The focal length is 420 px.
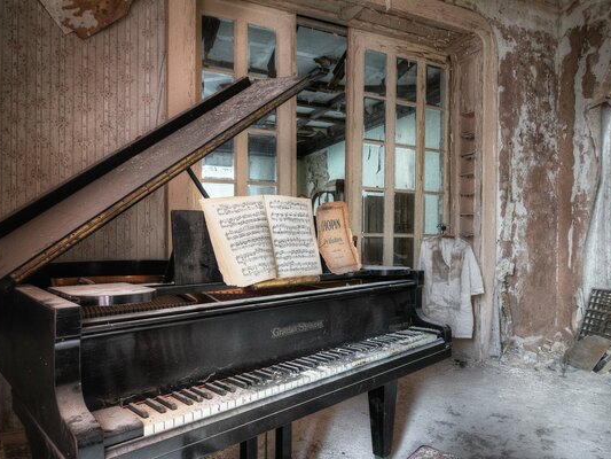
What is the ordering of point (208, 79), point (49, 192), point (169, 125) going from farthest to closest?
point (208, 79) > point (169, 125) > point (49, 192)

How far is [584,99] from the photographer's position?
3.92 meters

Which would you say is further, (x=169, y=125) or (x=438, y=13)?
(x=438, y=13)

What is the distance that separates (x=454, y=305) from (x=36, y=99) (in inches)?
137

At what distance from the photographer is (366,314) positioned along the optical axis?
6.09 ft

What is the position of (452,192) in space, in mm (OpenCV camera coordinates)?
(1442, -366, 4135)

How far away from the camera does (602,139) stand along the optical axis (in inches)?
150

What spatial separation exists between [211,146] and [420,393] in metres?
2.49

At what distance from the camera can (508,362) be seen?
3.77 m

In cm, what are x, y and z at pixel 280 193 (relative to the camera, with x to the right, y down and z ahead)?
(-19, -28, 325)

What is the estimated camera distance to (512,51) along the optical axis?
3.86 metres

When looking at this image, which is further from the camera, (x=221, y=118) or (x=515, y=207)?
(x=515, y=207)

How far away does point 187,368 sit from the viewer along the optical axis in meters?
1.28

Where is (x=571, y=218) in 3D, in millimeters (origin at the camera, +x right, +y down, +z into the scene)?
(2542, -104, 4008)

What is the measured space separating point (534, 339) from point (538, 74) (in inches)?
98.1

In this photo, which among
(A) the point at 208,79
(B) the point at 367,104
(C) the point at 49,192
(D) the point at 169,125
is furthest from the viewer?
(B) the point at 367,104

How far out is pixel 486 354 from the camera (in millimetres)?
3816

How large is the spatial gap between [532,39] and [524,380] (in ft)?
10.0

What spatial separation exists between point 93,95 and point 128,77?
24 cm

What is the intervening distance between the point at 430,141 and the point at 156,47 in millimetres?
2597

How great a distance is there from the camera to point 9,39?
7.63 feet

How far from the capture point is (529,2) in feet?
12.8

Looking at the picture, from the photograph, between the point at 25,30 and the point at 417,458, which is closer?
the point at 417,458
